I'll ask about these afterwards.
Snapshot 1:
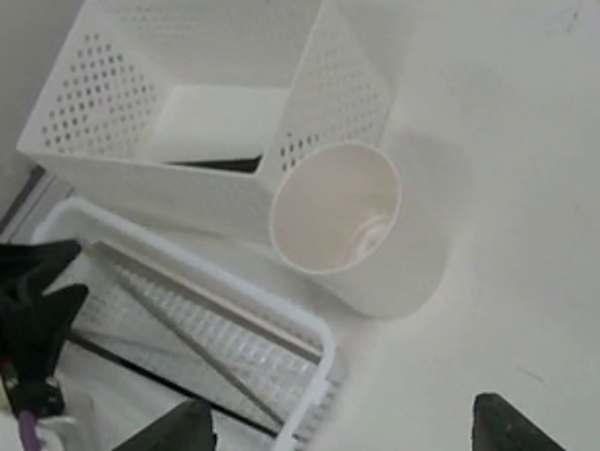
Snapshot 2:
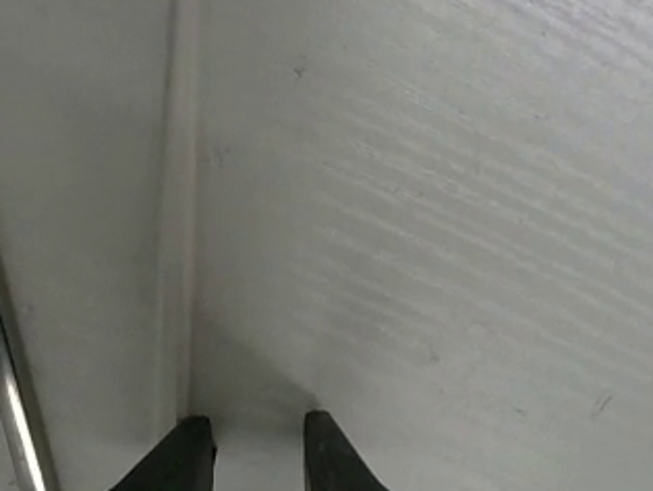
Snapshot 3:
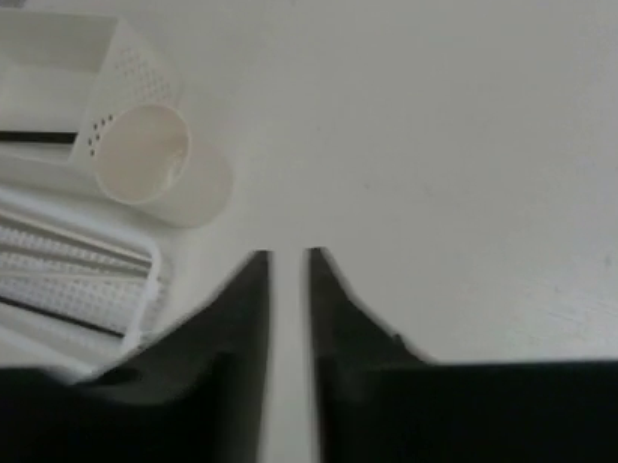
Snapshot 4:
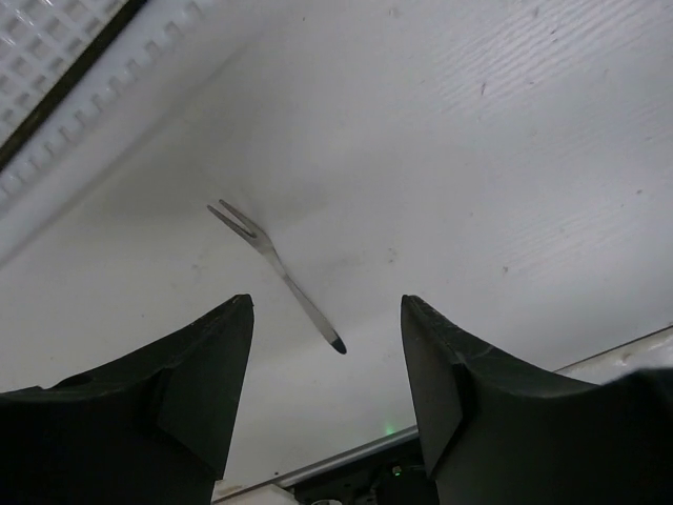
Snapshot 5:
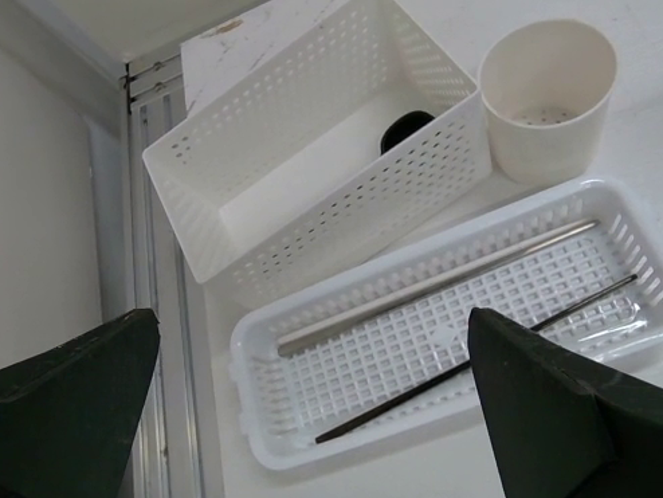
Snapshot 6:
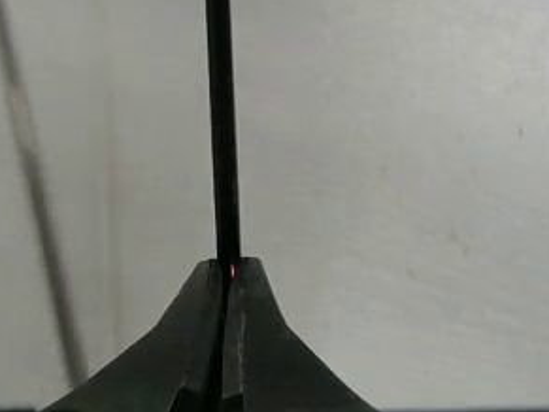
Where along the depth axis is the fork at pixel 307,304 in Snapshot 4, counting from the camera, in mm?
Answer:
222
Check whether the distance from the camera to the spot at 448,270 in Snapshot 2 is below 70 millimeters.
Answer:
no
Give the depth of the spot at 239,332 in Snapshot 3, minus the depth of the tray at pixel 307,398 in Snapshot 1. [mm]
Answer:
-317
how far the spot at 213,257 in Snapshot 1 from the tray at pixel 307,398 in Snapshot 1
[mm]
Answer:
160
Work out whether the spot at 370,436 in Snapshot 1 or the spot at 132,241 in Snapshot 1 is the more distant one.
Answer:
spot at 132,241 in Snapshot 1
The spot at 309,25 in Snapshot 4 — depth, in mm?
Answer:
139
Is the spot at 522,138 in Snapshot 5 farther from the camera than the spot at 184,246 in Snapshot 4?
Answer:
yes
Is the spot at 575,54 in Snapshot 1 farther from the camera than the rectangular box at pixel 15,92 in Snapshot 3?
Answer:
no
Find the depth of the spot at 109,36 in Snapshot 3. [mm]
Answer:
479
